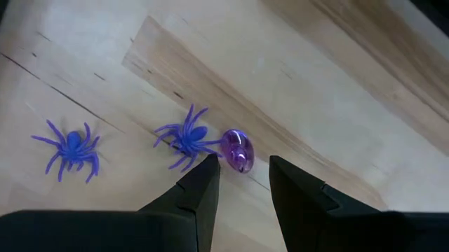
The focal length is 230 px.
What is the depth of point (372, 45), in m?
0.097
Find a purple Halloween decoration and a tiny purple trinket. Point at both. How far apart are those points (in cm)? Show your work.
Purple Halloween decoration: at (75, 152), depth ≈ 11.2 cm
Tiny purple trinket: at (236, 145), depth ≈ 10.8 cm
Difference in the image plane ≈ 8.0 cm
Depth difference = 11.2 - 10.8 = 0.4 cm
Straight-line distance = √(difference in the image plane² + depth difference²) = √(8.0² + 0.4²) = 8.0 cm
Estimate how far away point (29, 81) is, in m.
0.101
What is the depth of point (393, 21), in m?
0.094
